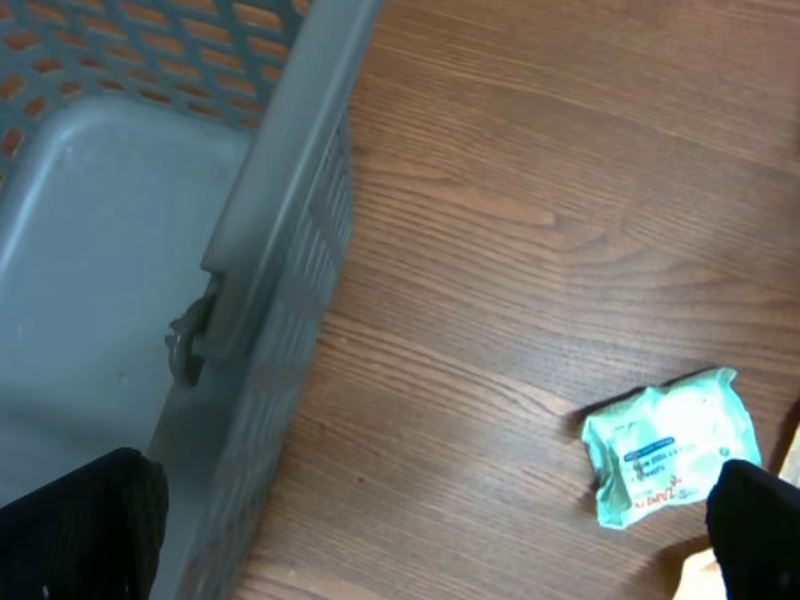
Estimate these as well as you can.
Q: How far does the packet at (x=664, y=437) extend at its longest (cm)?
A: Roughly 10.6 cm.
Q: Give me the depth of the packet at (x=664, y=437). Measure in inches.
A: Around 14.4 in.
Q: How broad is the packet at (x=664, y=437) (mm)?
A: 75 mm
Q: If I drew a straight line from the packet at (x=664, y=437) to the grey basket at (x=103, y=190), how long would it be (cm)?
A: I get 41.0 cm.
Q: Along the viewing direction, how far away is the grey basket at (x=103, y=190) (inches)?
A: 15.6 in or so.
